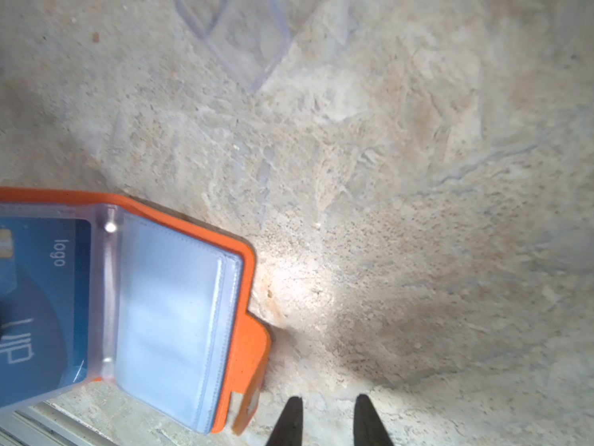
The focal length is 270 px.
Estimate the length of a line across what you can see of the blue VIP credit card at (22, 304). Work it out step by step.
Real span ≈ 7.5 cm
Opposite edges: (22, 217), (22, 400)
Span in the image = 400 − 217 = 183 px
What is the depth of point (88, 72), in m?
0.116
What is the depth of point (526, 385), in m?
0.100
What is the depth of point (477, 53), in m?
0.080
